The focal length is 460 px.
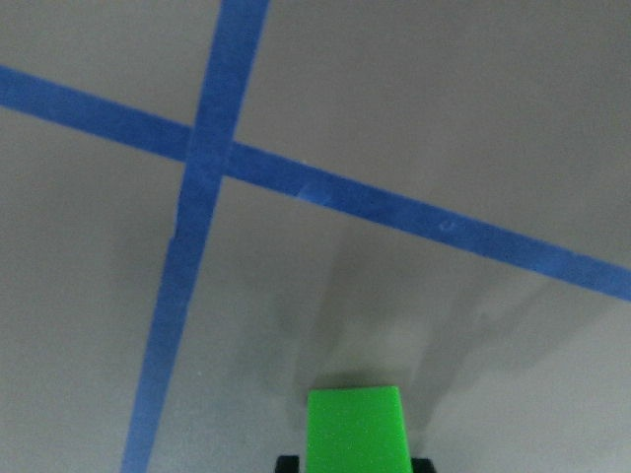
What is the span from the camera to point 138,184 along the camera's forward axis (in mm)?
121

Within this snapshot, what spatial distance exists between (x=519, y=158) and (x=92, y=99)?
0.107 m

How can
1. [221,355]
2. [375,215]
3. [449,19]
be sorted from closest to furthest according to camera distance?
[449,19], [375,215], [221,355]

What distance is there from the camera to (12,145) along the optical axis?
115 mm

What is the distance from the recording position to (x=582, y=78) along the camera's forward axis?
108 mm

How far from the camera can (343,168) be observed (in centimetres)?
11.9

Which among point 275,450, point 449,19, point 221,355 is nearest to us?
point 449,19

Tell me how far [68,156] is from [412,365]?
0.121 meters

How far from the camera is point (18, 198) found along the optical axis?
123 millimetres

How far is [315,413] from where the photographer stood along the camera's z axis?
0.152m

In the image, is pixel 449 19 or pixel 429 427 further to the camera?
pixel 429 427

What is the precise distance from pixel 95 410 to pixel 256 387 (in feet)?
0.199

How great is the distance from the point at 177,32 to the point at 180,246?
57mm

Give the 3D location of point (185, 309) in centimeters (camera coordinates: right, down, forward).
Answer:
(-4.1, 2.3, 14.2)

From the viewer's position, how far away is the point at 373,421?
0.487 feet

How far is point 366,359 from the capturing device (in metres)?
0.153

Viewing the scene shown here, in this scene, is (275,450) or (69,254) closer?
(69,254)

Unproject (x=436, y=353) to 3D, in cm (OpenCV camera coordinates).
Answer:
(4.0, 3.9, 15.2)

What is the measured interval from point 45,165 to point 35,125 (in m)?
0.010

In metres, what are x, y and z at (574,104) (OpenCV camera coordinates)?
(0.063, -0.032, 0.111)

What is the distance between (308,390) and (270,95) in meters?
0.103

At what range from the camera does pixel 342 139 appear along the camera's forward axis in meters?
0.115

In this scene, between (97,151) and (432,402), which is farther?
(432,402)
